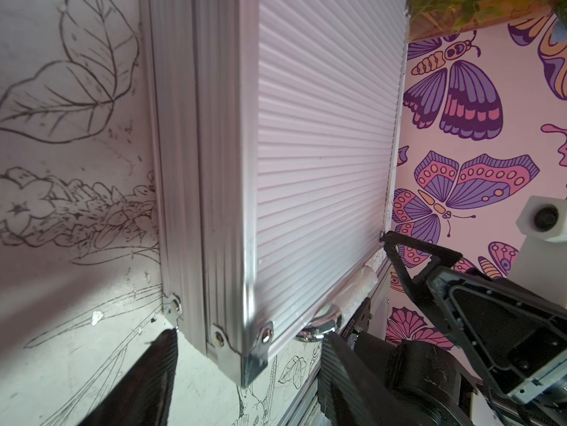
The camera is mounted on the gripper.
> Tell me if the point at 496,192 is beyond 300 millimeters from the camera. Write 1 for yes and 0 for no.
1
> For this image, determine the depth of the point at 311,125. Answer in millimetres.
I'd estimate 104 millimeters.
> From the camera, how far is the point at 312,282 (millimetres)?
Close to 132 millimeters.
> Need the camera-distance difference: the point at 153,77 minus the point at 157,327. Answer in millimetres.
About -27 millimeters.
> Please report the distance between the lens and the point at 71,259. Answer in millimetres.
Roughly 87 millimeters from the viewpoint.
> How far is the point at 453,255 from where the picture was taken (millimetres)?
It's roughly 266 millimeters from the lens.
